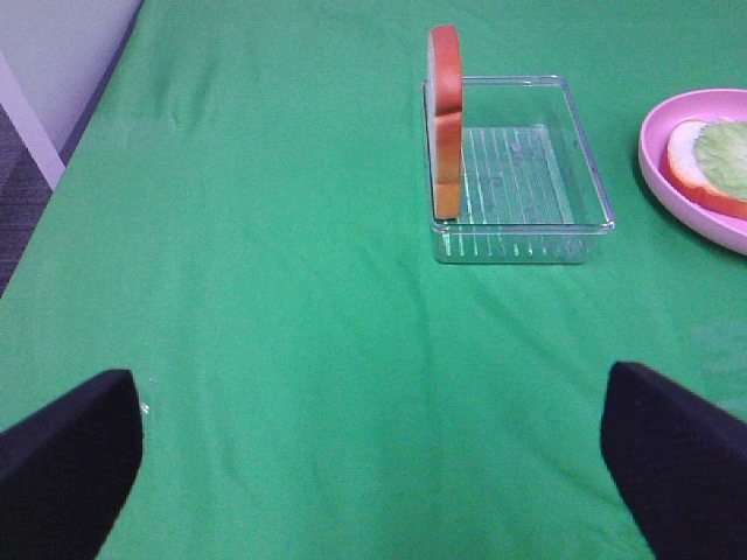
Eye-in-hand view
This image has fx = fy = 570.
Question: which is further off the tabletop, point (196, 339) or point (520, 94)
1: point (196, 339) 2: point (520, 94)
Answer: 2

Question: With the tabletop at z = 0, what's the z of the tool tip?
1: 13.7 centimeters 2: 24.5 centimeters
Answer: 2

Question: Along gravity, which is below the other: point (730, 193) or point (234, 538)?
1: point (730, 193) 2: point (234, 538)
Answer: 2

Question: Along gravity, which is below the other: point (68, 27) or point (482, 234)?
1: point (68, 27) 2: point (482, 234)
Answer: 2

